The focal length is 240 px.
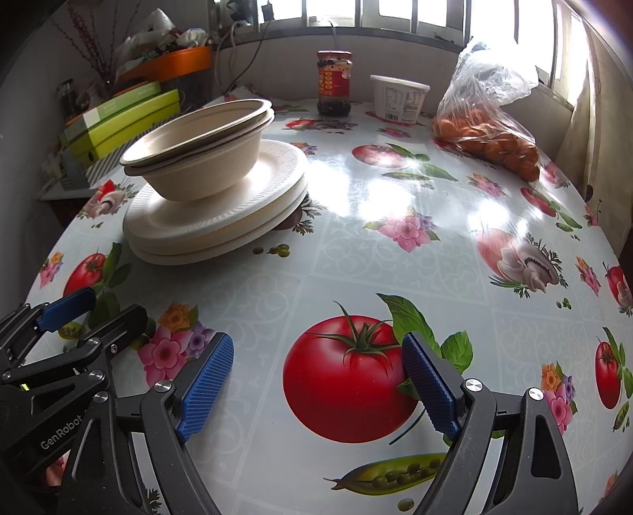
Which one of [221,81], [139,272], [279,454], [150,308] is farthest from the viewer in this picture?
[221,81]

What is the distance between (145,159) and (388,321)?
6.84 inches

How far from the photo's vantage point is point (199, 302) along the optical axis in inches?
5.37

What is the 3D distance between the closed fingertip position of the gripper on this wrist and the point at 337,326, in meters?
0.01

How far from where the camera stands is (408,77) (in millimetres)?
432

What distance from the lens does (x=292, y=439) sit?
0.09 metres

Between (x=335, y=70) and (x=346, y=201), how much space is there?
0.32 meters

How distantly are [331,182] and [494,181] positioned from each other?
23.0cm

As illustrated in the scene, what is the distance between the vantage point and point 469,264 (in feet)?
0.50

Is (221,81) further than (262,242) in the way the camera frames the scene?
Yes

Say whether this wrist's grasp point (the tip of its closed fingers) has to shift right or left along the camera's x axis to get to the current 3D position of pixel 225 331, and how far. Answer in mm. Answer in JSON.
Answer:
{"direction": "left", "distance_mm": 51}

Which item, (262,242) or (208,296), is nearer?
(208,296)

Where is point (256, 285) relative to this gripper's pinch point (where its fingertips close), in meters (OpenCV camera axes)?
(-0.037, -0.026, 0.015)

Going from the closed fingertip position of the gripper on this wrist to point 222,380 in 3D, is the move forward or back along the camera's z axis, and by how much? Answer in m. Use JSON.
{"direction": "back", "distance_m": 0.031}

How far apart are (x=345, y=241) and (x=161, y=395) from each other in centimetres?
14.3

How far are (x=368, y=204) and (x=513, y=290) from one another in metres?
0.14

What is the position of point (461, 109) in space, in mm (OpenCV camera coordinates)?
(241, -263, 284)

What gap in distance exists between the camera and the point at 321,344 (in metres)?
0.12

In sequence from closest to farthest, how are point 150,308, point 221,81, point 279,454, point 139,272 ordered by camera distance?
point 279,454
point 150,308
point 139,272
point 221,81

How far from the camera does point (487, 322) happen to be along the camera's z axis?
12.2cm

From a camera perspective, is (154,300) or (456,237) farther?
(456,237)

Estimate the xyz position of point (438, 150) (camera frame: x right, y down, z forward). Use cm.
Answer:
(17.9, -17.4, 29.4)

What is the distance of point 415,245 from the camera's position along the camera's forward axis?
0.16 m

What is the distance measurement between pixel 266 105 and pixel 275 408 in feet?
0.65

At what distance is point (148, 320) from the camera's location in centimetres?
12.7

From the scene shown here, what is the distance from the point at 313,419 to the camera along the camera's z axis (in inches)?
3.73

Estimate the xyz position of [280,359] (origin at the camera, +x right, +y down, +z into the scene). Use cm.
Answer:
(-1.8, 4.5, 11.5)
